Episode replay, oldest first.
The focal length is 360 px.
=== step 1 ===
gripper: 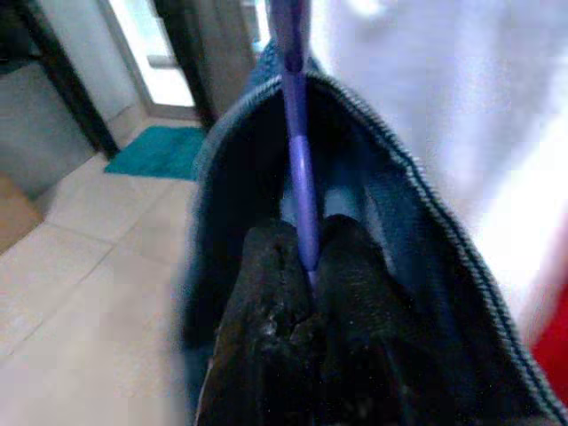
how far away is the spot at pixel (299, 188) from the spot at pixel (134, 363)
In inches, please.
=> Around 36.0 inches, point to point.
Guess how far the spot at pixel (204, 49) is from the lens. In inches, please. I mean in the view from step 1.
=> The spot at pixel (204, 49) sits about 43.5 inches away.
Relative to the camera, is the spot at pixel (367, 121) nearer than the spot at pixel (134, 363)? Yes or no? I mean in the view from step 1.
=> Yes
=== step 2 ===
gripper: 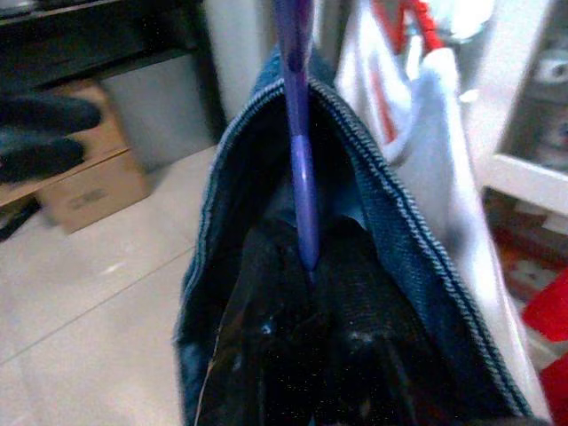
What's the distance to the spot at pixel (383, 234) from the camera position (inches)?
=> 2.9 inches, roughly.
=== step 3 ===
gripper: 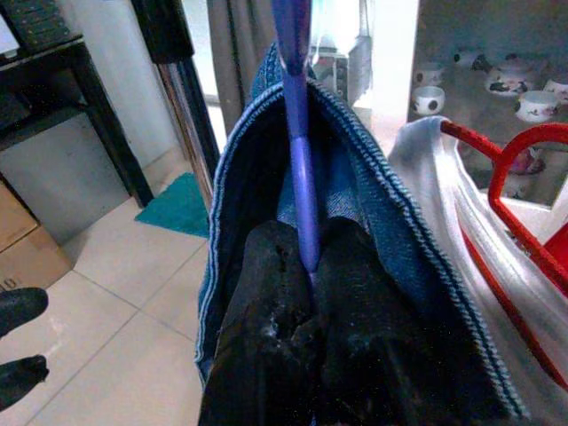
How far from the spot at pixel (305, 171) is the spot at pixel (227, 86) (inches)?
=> Straight line: 40.6 inches.
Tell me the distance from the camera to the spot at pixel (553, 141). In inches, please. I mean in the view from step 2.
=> 21.6 inches, roughly.
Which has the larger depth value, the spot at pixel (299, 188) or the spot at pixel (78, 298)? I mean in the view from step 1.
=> It's the spot at pixel (78, 298).
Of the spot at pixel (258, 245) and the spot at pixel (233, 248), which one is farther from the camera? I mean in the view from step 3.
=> That's the spot at pixel (233, 248).
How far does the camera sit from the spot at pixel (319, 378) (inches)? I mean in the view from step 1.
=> Around 2.3 inches.
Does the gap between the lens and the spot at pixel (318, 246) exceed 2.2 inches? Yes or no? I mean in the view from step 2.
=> Yes
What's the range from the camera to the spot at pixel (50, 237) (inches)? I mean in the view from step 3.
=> The depth is 48.0 inches.
